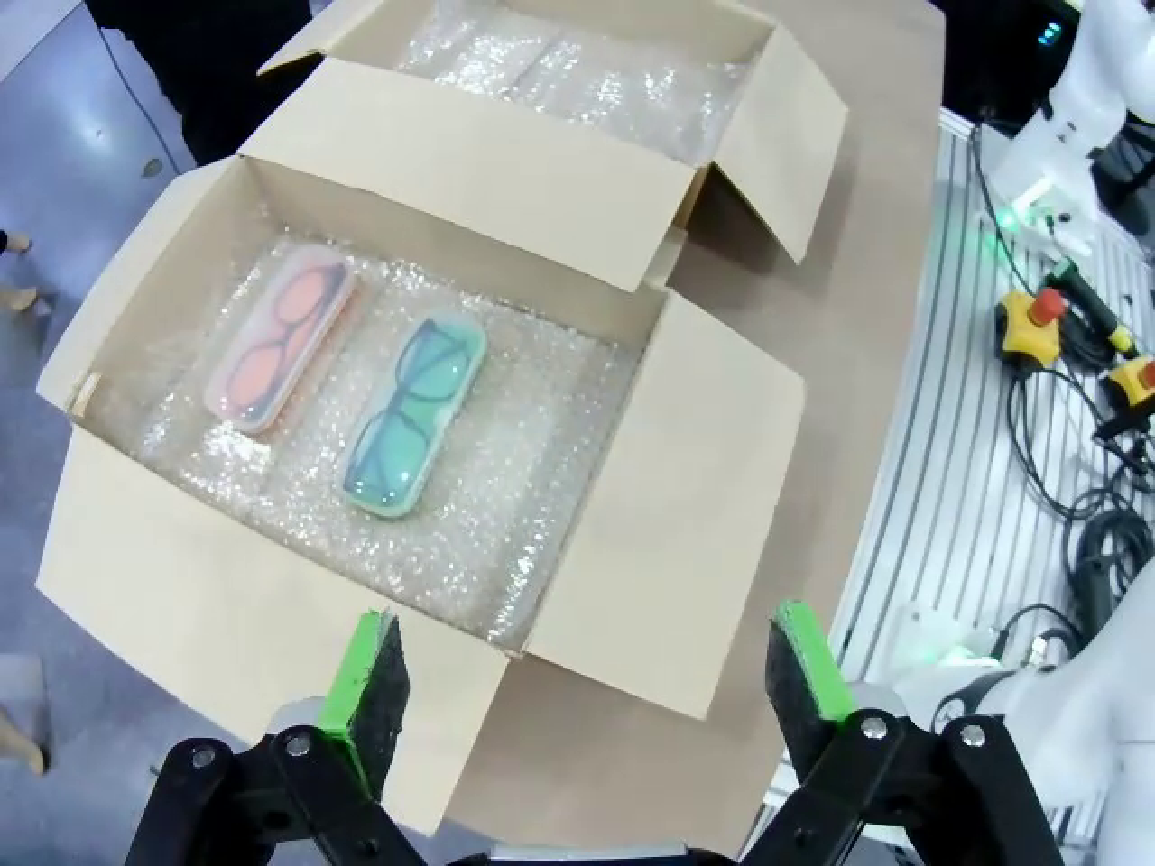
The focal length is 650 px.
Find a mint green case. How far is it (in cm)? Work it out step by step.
Location: (394, 450)
Opposite edges: (366, 510), (457, 313)
Apparent span = sqrt((457 - 366)^2 + (510 - 313)^2) = 217 px
Actual span: about 16.1 cm
Distance from the camera = focal length * actual span / apparent span = 650 * 16.1 / 217 = 48.2 cm
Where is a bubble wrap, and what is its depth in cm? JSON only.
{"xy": [471, 560], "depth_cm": 45.2}
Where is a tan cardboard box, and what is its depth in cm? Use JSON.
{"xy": [235, 621], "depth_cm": 34.2}
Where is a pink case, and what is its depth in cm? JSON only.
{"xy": [275, 343], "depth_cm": 49.5}
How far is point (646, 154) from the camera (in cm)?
45.1
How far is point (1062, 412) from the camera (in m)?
0.71
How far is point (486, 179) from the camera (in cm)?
45.1
